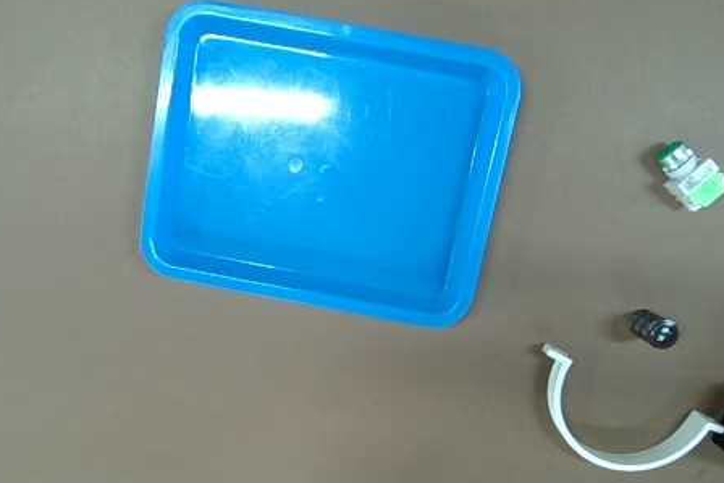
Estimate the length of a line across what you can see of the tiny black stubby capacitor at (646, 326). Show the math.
True size ≈ 4.3 cm
Edge pixels: (631, 320), (675, 338)
Apparent size = √((675 - 631)² + (338 - 320)²) = 48 px
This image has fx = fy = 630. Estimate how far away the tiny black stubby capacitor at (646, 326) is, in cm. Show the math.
Depth = focal length · true size / apparent size = 630 · 4.3 / 48 = 56.4 cm
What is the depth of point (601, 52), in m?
0.581
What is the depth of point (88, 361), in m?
0.679
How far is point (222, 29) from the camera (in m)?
0.590
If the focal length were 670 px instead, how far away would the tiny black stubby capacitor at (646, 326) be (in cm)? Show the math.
Depth = focal length · true size / apparent size = 670 · 4.3 / 48 = 60.0 cm
